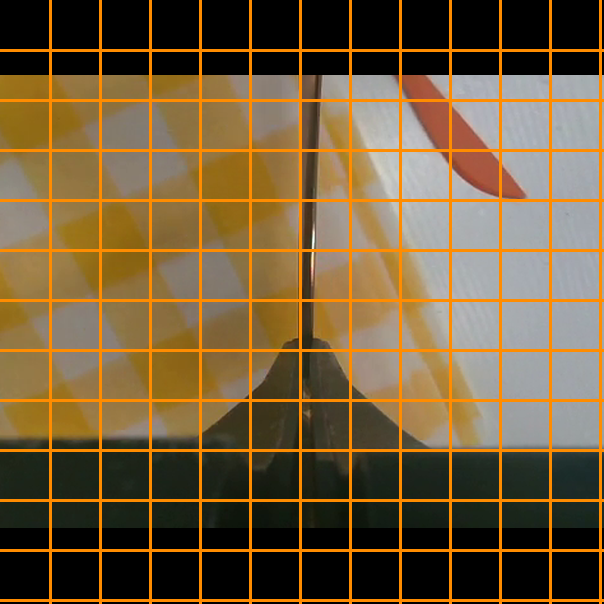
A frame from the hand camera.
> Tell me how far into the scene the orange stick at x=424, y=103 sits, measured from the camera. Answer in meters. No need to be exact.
0.17
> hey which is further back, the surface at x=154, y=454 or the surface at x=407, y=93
surface at x=407, y=93
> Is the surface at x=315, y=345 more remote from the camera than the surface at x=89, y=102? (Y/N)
N.
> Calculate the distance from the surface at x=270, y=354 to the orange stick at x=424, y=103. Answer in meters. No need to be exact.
0.11
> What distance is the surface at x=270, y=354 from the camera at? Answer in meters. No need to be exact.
0.19
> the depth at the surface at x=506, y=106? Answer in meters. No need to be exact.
0.18
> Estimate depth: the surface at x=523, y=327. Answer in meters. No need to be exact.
0.20
